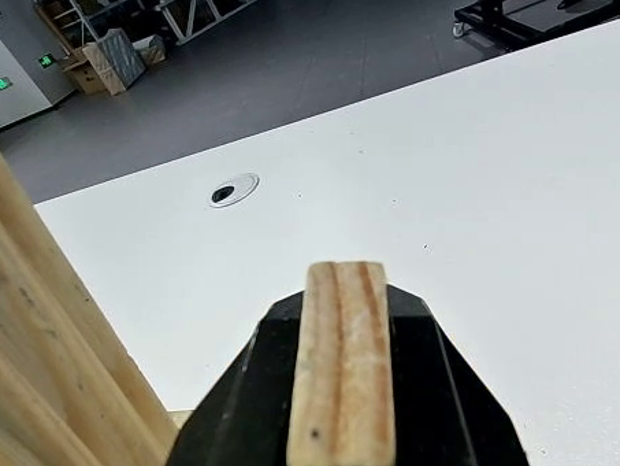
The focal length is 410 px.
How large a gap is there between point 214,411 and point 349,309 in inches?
1.03

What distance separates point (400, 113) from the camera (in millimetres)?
389

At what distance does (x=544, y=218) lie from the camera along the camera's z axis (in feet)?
0.79

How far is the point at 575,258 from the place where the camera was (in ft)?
0.69

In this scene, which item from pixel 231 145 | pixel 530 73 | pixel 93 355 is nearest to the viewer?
pixel 93 355

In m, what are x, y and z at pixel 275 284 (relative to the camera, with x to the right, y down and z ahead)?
(-0.023, 0.036, 0.286)

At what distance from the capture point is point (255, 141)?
463mm

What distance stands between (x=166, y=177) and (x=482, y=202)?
35.2 cm

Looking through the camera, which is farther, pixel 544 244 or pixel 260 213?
pixel 260 213

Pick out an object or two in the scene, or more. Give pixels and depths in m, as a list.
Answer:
- short crossbar (342, 400): 0.057 m

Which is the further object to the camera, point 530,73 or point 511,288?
point 530,73

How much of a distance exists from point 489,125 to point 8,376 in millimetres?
331

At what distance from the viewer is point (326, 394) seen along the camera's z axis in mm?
58

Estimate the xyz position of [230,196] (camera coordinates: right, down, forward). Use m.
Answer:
(-0.073, -0.033, 0.400)

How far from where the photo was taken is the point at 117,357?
0.12m

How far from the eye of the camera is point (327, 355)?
0.202 ft

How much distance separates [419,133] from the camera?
0.35 metres

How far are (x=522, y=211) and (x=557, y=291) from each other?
0.06 metres
